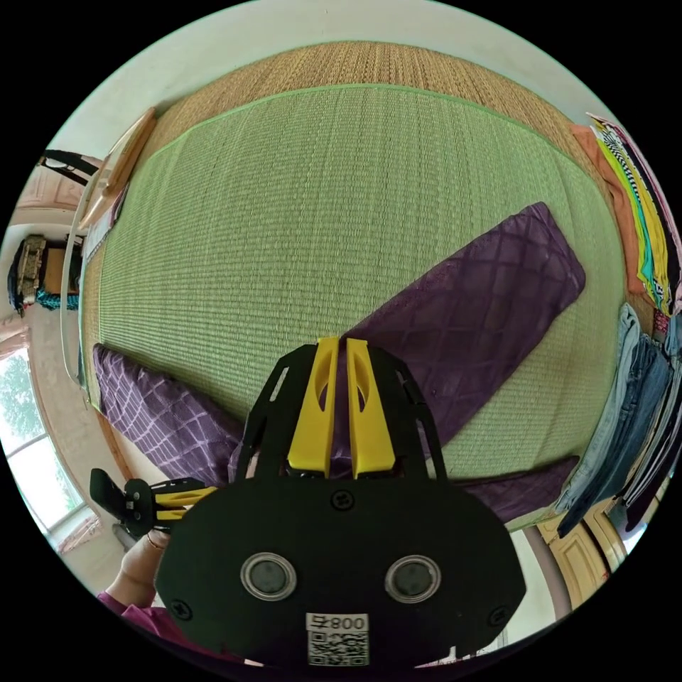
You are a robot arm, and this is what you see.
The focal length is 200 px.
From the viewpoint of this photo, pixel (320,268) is 176 millimeters away.
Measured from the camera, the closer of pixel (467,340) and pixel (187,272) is pixel (467,340).
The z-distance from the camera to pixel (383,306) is 172 millimeters.
